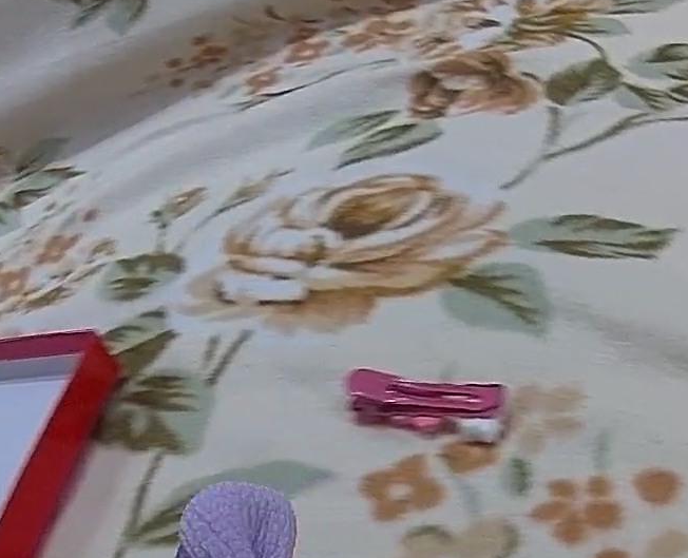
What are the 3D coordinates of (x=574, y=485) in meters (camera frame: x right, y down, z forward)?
(0.074, 0.060, 0.186)

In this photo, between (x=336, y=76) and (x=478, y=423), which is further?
(x=336, y=76)

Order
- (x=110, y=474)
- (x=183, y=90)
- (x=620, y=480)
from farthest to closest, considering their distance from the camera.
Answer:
(x=183, y=90) > (x=110, y=474) > (x=620, y=480)

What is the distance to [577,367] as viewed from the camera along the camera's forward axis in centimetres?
21.9

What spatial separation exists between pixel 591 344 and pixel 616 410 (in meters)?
0.03

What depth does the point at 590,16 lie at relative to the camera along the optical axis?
42.0 cm

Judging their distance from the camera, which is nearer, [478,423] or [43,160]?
[478,423]

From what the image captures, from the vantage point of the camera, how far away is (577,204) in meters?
0.29

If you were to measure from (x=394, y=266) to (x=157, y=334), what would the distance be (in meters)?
0.12

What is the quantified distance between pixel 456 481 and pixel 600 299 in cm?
9.2

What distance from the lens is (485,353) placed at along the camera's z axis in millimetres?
237

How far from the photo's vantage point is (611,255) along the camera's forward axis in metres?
0.26

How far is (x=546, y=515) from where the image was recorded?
0.18 m

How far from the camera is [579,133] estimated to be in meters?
0.34

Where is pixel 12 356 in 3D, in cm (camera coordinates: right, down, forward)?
(-18.0, 3.7, 32.1)

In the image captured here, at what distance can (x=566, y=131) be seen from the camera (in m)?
0.34

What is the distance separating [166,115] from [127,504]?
0.36 m

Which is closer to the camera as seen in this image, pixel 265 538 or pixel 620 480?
pixel 265 538

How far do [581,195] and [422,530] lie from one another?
18.0 centimetres

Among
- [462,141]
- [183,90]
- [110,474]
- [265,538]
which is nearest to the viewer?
[265,538]

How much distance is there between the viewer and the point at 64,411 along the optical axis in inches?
10.35

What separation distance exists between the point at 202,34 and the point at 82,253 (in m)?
0.21

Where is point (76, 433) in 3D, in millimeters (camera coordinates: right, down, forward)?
(-120, 67, 269)
